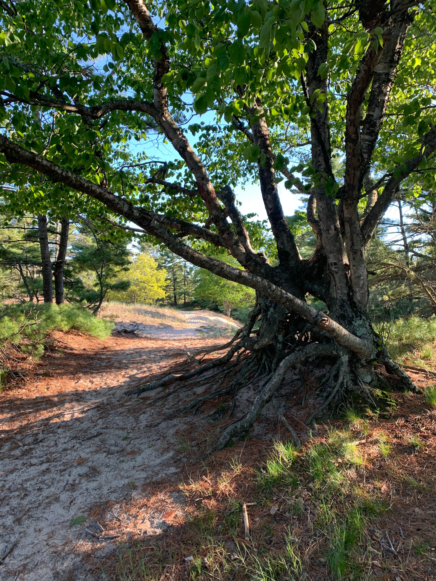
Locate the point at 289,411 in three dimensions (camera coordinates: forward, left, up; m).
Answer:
(3.76, -0.95, -1.60)

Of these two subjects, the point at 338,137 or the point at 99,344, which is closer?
the point at 338,137

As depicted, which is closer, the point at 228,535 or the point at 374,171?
the point at 228,535

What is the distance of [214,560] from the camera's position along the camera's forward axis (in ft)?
6.32

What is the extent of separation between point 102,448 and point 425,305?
11233mm

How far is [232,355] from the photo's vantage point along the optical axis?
18.0 ft

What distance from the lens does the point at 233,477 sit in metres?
2.71

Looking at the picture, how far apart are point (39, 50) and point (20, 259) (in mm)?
9447

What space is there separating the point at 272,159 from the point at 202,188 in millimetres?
1776

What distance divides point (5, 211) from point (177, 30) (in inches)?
249

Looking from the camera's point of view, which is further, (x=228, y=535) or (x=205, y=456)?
(x=205, y=456)

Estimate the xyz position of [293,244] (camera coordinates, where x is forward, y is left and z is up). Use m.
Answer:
(4.86, -1.28, 0.78)

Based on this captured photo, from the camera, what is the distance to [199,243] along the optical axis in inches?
324

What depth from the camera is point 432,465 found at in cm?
248

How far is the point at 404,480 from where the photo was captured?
2367 millimetres

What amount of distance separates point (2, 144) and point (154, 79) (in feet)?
7.58

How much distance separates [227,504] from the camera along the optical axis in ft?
7.89

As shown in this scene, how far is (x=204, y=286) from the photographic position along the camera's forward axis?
2834 cm

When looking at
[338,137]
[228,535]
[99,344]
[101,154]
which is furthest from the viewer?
[99,344]

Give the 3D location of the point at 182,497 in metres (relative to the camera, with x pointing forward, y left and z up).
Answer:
(2.60, 0.32, -1.90)

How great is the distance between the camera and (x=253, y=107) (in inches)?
158

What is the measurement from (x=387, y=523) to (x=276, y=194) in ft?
14.2

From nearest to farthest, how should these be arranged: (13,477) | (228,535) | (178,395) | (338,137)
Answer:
(228,535), (13,477), (178,395), (338,137)
